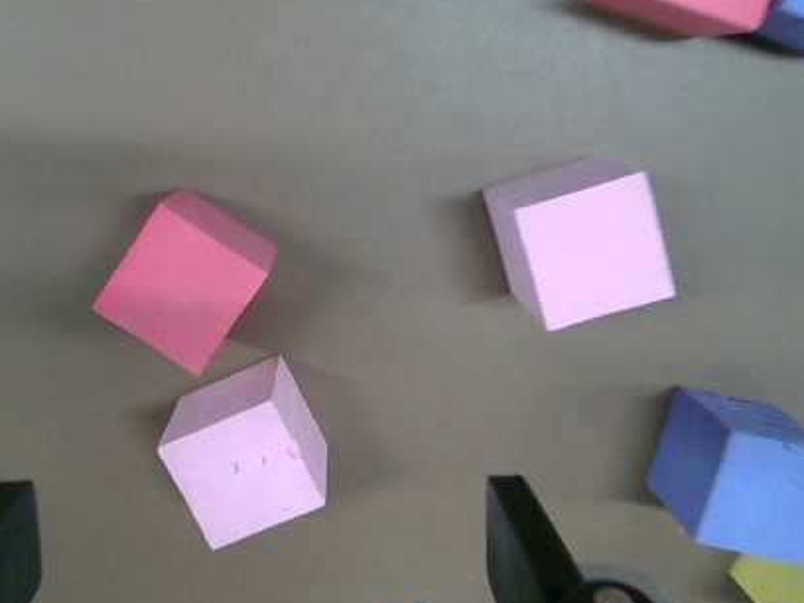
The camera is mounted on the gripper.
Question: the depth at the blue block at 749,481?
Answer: about 14.0 in

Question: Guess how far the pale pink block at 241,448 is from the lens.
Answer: about 14.1 in

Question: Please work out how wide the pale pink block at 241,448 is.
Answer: about 3.1 in

